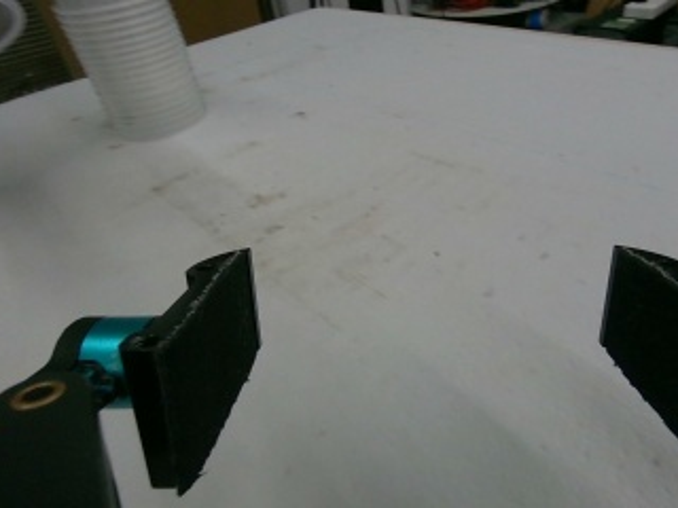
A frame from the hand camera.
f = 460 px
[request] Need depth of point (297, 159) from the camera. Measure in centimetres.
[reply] About 28.7 cm
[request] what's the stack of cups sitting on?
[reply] The white tabletop.
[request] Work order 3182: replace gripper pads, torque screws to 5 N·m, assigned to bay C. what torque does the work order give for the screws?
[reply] The work order says 5 N·m.
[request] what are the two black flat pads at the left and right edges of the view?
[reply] They look like the gripper's fingers.
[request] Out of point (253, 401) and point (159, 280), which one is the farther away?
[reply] Point (159, 280)
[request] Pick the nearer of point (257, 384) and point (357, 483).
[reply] Point (357, 483)
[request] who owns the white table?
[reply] Can't tell from the photo.
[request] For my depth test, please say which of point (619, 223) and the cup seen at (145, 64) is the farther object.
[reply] The cup seen at (145, 64)
